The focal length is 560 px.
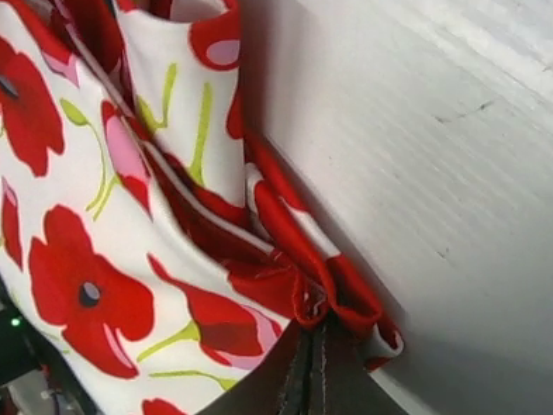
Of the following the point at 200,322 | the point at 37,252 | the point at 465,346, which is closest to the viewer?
the point at 465,346

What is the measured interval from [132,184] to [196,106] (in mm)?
37

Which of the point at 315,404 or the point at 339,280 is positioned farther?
the point at 339,280

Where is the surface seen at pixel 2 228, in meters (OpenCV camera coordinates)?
(-0.121, 0.010, 0.260)

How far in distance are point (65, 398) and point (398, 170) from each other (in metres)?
0.497

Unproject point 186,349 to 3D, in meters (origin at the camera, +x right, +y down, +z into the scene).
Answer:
(-0.029, 0.046, 0.179)

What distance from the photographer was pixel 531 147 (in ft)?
0.282

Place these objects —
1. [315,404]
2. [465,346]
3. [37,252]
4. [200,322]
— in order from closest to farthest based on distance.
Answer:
[315,404] → [465,346] → [200,322] → [37,252]

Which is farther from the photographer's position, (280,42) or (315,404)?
(280,42)

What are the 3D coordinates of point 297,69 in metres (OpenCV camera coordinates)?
(0.005, -0.030, 0.124)

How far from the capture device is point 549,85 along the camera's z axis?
0.080m

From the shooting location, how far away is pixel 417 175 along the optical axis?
0.352ft

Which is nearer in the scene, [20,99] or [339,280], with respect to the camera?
[339,280]

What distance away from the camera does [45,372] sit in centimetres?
51.6

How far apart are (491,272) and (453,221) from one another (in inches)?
0.47

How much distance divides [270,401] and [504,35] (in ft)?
0.220

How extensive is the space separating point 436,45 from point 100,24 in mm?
102

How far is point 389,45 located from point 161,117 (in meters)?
0.059

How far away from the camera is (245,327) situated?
0.513 ft

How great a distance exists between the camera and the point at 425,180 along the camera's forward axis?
4.18 inches

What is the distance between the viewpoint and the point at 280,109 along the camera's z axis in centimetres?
13.4

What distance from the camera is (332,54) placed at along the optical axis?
0.374ft

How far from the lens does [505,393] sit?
4.29 inches
